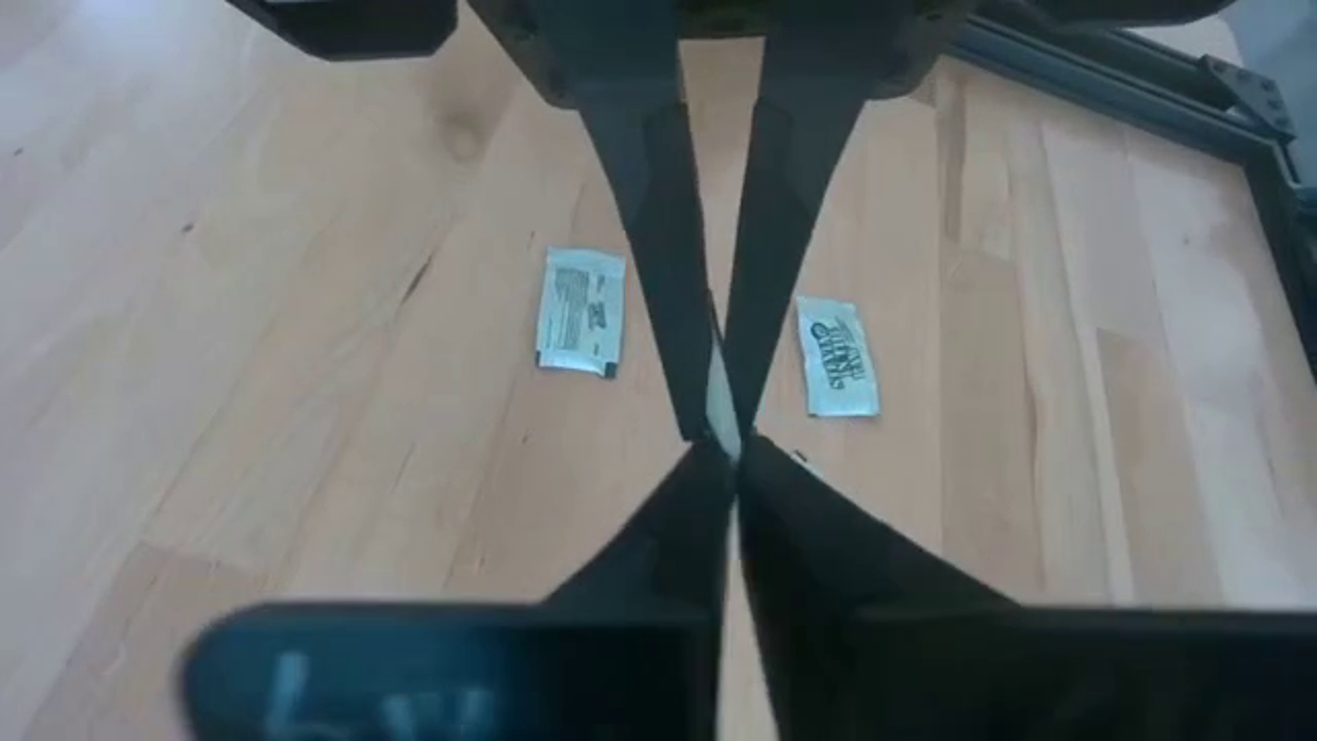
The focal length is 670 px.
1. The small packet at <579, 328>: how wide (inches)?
1.4 in
